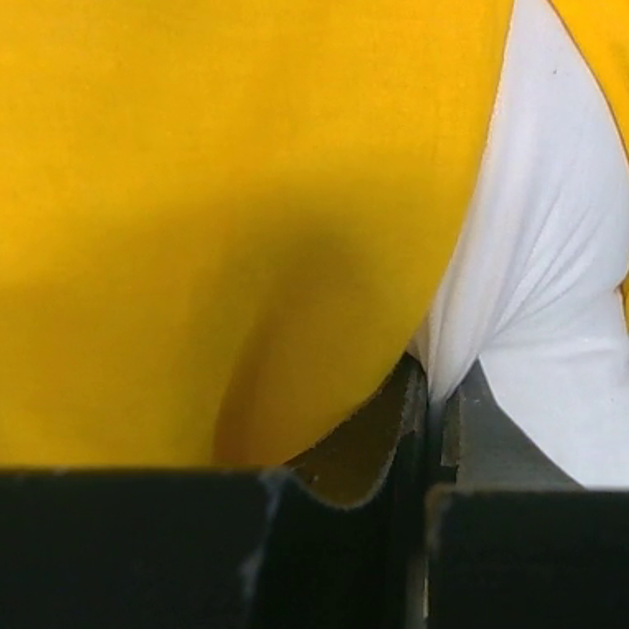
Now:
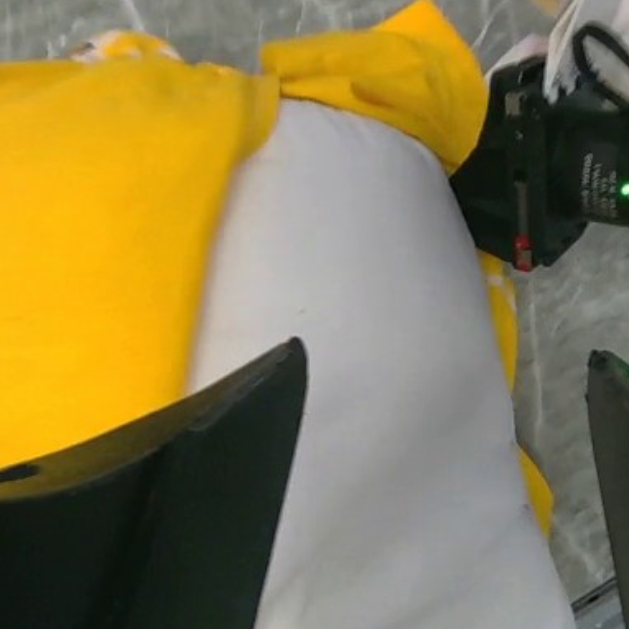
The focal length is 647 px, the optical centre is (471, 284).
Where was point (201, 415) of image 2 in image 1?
on the gripper
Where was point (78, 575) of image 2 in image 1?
on the gripper
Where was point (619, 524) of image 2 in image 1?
on the gripper
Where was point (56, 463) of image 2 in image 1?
on the gripper
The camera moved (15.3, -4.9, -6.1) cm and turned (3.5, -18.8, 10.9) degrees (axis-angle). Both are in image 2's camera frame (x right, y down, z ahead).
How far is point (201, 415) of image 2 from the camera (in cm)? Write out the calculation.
In image 1: it moves with the camera, so can't triangulate
Depth ≈ 9.9 cm
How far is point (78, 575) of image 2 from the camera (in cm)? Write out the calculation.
In image 1: it moves with the camera, so can't triangulate
Depth ≈ 6.5 cm
